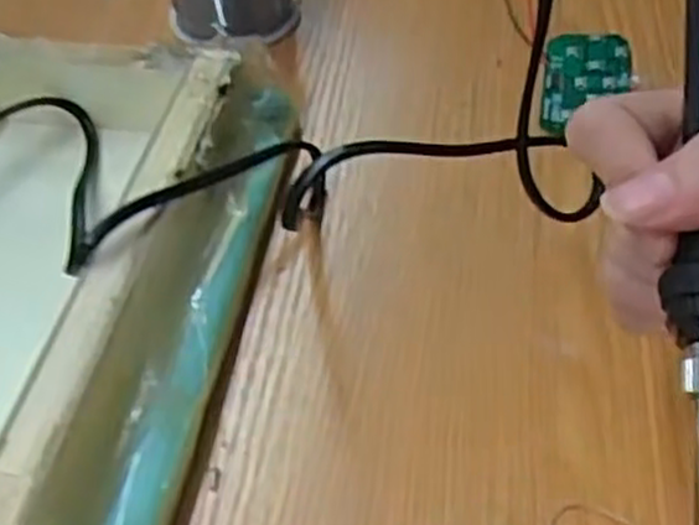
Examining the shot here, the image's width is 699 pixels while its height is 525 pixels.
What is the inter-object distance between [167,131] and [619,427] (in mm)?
189

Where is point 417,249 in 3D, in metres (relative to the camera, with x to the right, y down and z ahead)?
(0.026, -0.005, 0.350)

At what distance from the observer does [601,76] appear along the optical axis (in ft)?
1.329

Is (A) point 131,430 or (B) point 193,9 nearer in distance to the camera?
(A) point 131,430

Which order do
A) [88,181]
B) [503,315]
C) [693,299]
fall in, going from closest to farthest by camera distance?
[693,299]
[503,315]
[88,181]

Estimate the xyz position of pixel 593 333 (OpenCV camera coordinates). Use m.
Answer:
(0.084, 0.024, 0.320)

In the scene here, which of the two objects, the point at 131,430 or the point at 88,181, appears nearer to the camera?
the point at 131,430

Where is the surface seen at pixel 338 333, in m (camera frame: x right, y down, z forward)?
(-0.003, 0.024, 0.330)

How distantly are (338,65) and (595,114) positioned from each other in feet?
0.732

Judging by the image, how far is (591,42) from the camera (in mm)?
418

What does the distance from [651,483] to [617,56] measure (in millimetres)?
210

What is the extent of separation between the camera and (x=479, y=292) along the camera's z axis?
1.107 feet

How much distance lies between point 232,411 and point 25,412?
0.070 meters

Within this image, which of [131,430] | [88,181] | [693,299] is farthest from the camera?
[88,181]

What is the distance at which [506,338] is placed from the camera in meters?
0.325

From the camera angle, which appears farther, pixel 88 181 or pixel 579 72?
pixel 579 72

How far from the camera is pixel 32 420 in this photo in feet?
0.860

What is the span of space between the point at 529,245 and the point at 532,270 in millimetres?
10

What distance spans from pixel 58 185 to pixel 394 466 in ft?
0.584

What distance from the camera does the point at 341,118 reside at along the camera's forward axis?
0.405 metres

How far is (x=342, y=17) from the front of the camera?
1.512 feet

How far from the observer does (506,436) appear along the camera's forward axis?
0.985ft

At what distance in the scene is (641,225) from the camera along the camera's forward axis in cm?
21.3
